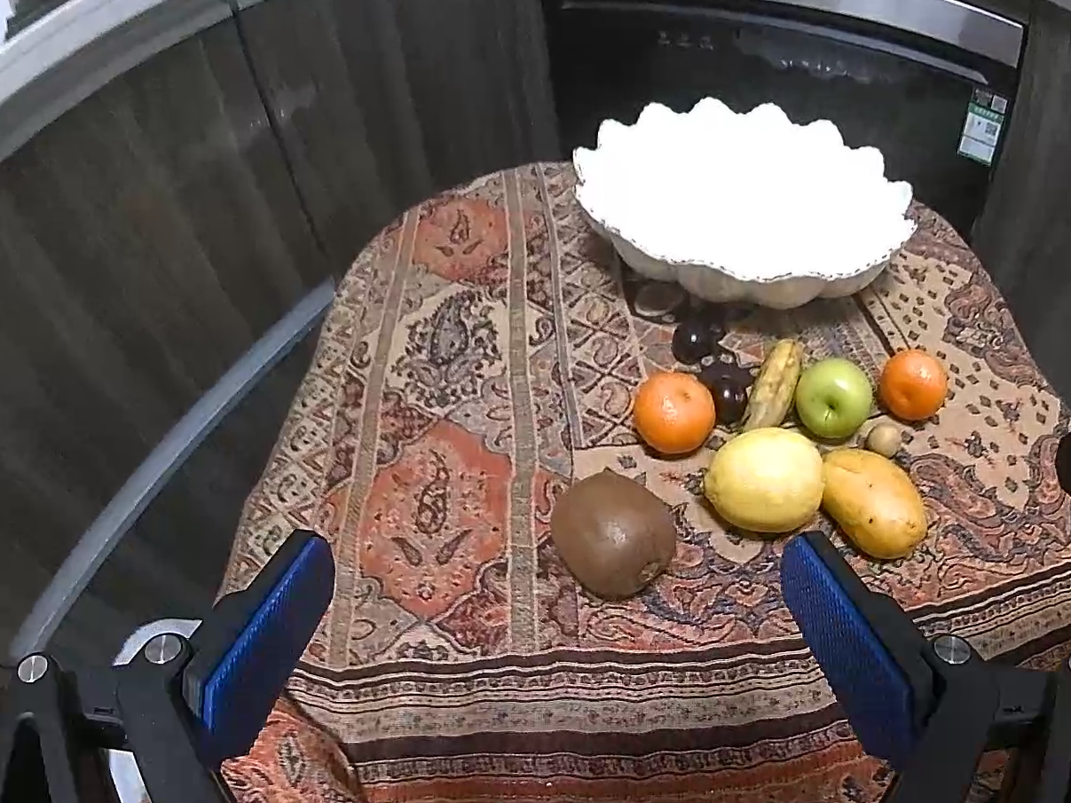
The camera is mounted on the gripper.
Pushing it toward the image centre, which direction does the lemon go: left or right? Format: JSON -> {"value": "left"}
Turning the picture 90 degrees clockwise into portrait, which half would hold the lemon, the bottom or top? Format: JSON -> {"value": "bottom"}
